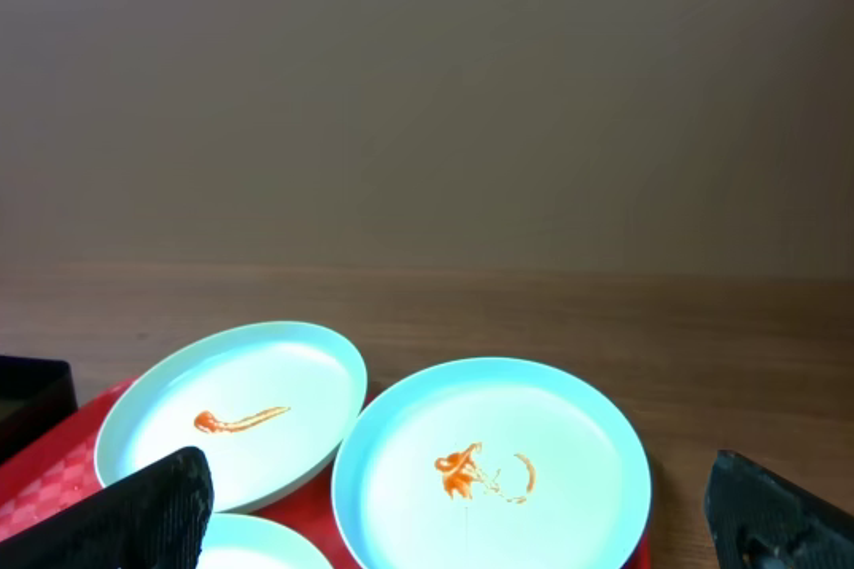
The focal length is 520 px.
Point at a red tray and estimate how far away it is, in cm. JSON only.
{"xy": [43, 479], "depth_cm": 34.3}
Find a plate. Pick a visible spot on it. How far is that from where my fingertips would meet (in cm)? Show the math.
Where the fingertips would meet: pixel (457, 473), depth ≈ 9.5 cm
Plate: pixel (549, 460), depth ≈ 32.1 cm
Ahead = object depth - fingertip depth = 32.1 - 9.5 = 22.6 cm
Right of the fingertips ≈ 5.7 cm
Down from the fingertips ≈ 7.5 cm
Straight-line distance = √(ahead² + right² + down²) = √(22.6² + 5.7² + 7.5²) = 24.5 cm
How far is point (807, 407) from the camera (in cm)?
38.4
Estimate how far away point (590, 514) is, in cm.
28.7
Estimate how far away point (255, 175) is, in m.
0.625
